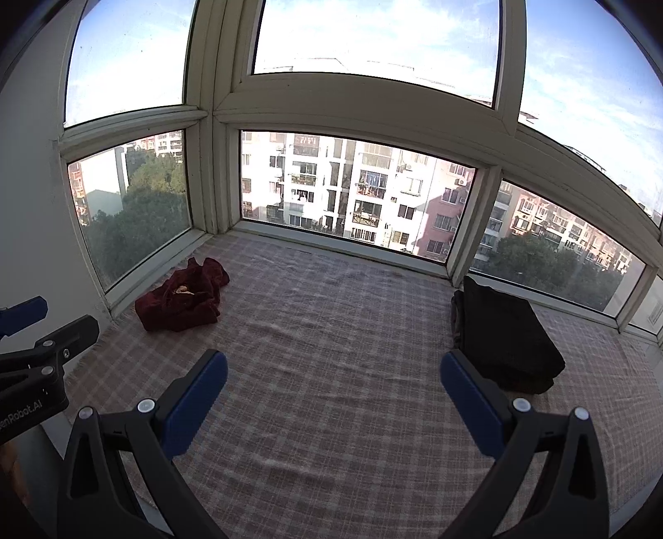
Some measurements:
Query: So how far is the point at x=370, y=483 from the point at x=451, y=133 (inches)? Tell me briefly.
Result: Between the point at x=370, y=483 and the point at x=451, y=133, the distance is 24.9 in.
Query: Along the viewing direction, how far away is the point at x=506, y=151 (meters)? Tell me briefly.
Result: The point at x=506, y=151 sits 0.411 m from the camera.
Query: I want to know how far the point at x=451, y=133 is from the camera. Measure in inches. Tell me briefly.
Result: The point at x=451, y=133 is at a depth of 17.1 in.
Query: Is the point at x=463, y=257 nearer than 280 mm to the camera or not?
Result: nope
